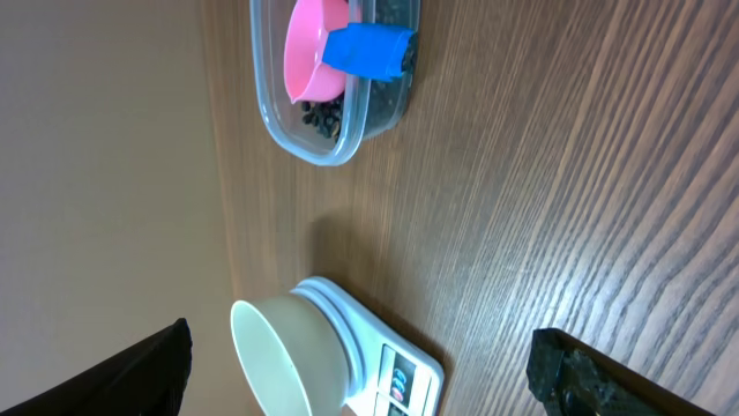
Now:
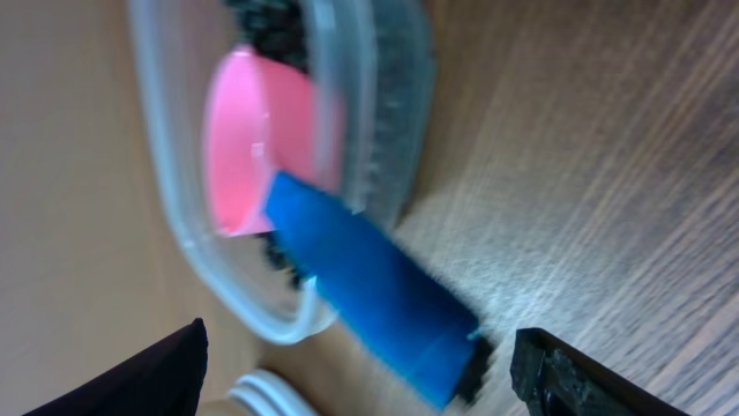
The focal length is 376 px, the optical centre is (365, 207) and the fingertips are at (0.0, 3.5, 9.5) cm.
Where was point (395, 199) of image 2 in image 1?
[401, 79]
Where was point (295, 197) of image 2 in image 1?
[342, 34]
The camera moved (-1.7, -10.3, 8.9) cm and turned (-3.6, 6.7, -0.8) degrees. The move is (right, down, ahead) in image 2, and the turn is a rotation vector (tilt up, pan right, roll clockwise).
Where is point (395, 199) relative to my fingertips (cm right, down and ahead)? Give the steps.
Match in image 1: (401, 79)
Lens distortion: small
Without the rotation = (401, 79) rotated by (3.6, -6.7, 0.8) degrees = (359, 53)
Shift in y = 53 − 199 = -146 px
Pixels from centre = 53 − 207 = -154 px
Depth = (focal length × move down − pixels from centre × move ahead) / shift = (376 × (-10.3) − (-154) × 8.9) / (-146) = (-3872.8 − (-1370.6)) / (-146) = -2502.2 / (-146) = 17.1 cm
Right of the camera = (x − centre x) × depth / focal length = (395 − 365) × 17.1 / 376 = 1.4 cm
Down from the camera = (y − centre y) × depth / focal length = (199 − 207) × 17.1 / 376 = -0.4 cm
Offset = (right, down, depth) − fingertips = (1.4, -0.4, 17.1) − (0.0, 3.5, 9.5) = (1.4, -3.9, 7.6) cm
If I closed now, would that point be between the fingertips? no
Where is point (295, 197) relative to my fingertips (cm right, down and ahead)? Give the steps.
Match in image 1: (342, 34)
Lens distortion: small
Without the rotation = (342, 34) rotated by (3.6, -6.7, 0.8) degrees = (299, 1)
Shift in y = 1 − 197 = -196 px
Pixels from centre = 1 − 207 = -206 px
Depth = (focal length × move down − pixels from centre × move ahead) / shift = (376 × (-10.3) − (-206) × 8.9) / (-196) = (-3872.8 − (-1833.4)) / (-196) = -2039.4 / (-196) = 10.4 cm
Right of the camera = (x − centre x) × depth / focal length = (295 − 365) × 10.4 / 376 = -1.9 cm
Down from the camera = (y − centre y) × depth / focal length = (197 − 207) × 10.4 / 376 = -0.3 cm
Offset = (right, down, depth) − fingertips = (-1.9, -0.3, 10.4) − (0.0, 3.5, 9.5) = (-1.9, -3.8, 0.9) cm
If I closed now, would that point be between the fingertips? no
